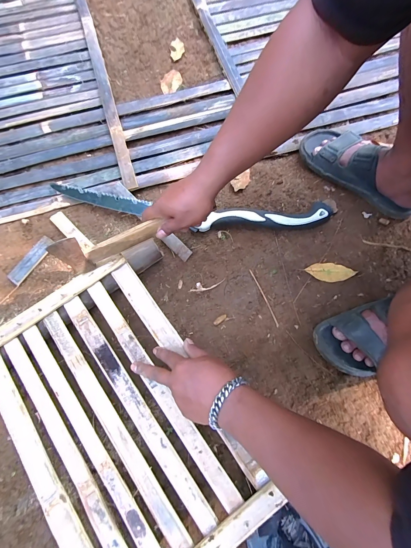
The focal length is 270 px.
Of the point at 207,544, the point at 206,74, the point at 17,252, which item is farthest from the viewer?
the point at 206,74

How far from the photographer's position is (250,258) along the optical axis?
576 millimetres

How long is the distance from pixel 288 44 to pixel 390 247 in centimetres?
46.2

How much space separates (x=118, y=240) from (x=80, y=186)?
0.242 metres

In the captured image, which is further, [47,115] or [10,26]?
[10,26]

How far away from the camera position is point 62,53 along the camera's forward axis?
73.3 cm

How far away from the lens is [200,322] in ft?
1.763

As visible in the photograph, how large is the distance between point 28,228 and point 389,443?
0.817 meters

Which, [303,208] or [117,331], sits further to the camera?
[303,208]

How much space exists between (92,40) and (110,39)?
0.070m

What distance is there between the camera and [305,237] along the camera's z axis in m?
0.589

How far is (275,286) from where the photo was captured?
0.559 metres

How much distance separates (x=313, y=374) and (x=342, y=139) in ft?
1.660

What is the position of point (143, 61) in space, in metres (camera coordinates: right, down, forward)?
(-0.171, -0.587, 0.743)

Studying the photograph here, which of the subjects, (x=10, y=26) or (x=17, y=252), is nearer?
(x=17, y=252)

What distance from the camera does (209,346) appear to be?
51.9 centimetres

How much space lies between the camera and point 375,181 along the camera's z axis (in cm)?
56.7

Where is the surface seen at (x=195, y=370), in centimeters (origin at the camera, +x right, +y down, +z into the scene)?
(-1.4, 13.2, 36.9)

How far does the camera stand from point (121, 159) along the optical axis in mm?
606

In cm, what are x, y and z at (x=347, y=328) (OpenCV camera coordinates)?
(26.2, 10.0, 49.8)

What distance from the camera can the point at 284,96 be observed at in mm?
309

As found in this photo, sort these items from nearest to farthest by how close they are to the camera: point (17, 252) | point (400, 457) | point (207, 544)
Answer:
point (207, 544) → point (400, 457) → point (17, 252)

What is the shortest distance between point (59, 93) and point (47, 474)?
817 mm
